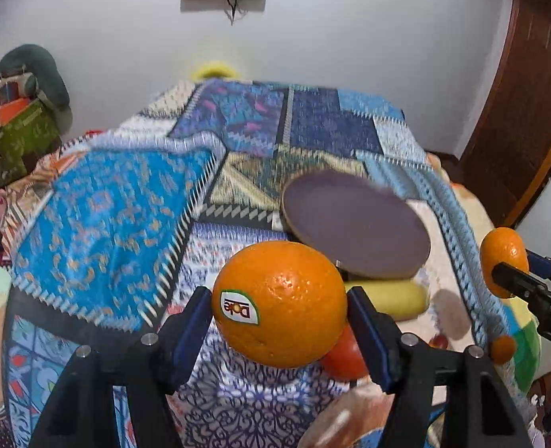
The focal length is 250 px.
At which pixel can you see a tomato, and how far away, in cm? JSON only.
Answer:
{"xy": [344, 357], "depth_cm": 15.1}

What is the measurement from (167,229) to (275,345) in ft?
0.602

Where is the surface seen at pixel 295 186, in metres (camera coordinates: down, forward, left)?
(-0.048, 0.312, -0.026)

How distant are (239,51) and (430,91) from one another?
1.341m

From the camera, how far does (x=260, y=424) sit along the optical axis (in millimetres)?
134

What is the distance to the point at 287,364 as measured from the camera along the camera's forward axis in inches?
3.80

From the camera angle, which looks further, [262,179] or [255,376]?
[262,179]

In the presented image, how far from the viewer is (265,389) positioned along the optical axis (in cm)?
15.8

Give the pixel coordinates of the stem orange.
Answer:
(505, 249)

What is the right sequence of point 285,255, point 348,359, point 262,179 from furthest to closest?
point 262,179 > point 348,359 > point 285,255

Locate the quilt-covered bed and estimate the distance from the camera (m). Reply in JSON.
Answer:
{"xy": [121, 217], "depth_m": 0.226}

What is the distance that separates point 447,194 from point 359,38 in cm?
120.2

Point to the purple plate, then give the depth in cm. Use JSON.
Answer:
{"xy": [356, 225], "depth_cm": 29.5}

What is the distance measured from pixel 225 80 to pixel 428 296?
60.9 centimetres

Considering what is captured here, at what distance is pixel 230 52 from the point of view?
1.016 meters

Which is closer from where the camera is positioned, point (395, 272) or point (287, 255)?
point (287, 255)

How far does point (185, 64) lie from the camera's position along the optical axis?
1007 mm

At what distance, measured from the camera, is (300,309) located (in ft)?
0.302

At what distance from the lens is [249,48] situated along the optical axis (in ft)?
3.340

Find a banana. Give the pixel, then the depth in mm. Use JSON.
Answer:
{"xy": [392, 301], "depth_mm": 193}

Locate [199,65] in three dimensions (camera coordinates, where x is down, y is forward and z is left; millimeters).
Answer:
(-821, 1030, 395)

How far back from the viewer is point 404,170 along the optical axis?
42.3 centimetres
